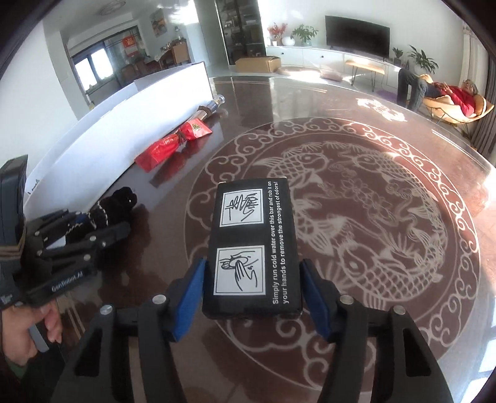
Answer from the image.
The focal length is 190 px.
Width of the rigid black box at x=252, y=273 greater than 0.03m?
Yes.
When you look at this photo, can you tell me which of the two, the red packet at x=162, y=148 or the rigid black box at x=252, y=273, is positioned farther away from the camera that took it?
The red packet.
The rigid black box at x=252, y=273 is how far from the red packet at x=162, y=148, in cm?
20.7cm.
